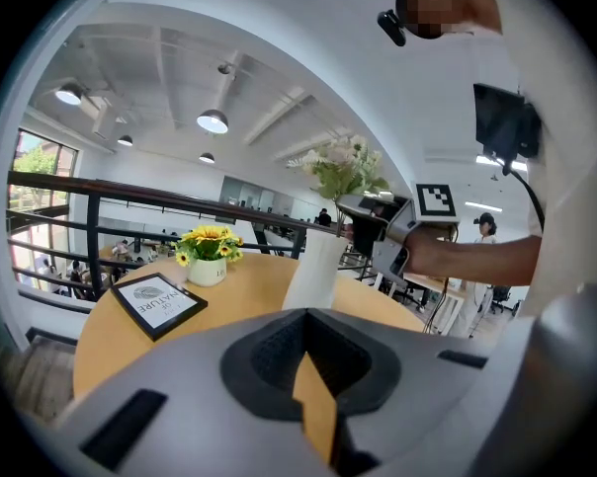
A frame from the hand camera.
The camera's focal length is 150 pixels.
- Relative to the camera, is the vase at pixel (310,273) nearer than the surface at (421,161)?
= yes
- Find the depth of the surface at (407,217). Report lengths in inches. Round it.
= 7
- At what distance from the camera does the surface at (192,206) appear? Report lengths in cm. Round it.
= 65
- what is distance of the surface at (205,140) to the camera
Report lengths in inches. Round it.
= 158
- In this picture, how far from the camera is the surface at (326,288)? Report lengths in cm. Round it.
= 23
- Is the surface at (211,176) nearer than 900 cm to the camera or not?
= yes
